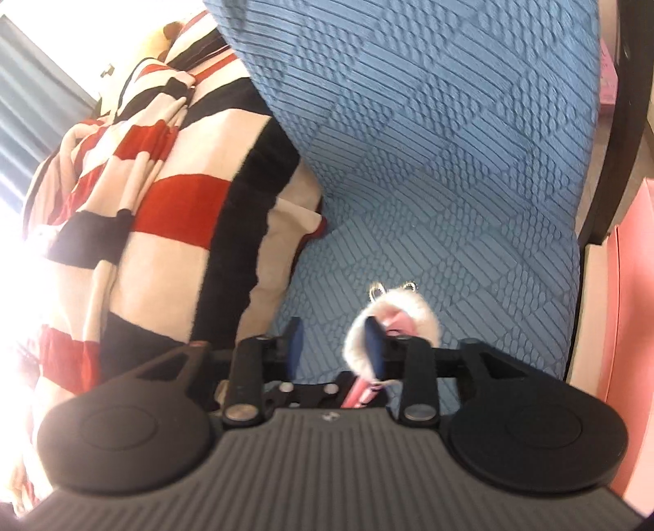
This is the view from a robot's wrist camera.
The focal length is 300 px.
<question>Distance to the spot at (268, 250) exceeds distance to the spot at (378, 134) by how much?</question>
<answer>3.7 in</answer>
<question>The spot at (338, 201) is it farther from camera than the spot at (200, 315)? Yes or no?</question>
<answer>Yes</answer>
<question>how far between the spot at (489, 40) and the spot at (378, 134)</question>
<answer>6.5 in</answer>
